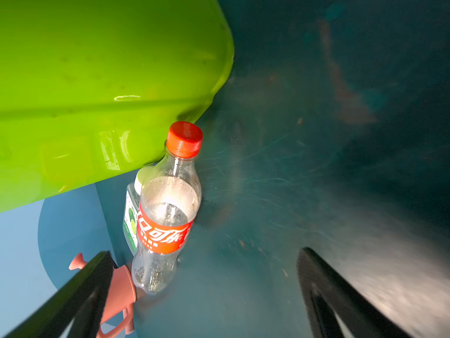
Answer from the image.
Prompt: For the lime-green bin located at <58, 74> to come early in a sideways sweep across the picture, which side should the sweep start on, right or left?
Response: Left

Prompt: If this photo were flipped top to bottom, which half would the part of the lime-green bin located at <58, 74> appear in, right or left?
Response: Left

